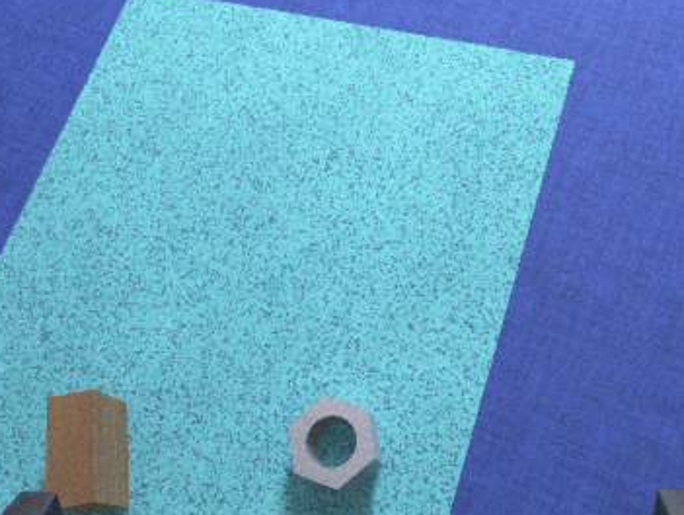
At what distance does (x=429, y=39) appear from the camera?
0.441m

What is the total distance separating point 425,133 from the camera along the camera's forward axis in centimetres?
41.7

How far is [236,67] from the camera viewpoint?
18.23 inches

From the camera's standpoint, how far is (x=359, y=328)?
38.1 cm

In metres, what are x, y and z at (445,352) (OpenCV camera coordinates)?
(0.053, 0.048, 0.366)

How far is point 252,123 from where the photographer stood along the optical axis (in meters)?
0.444

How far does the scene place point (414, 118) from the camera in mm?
423

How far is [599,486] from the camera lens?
0.326m

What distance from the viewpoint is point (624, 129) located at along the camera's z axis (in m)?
0.393
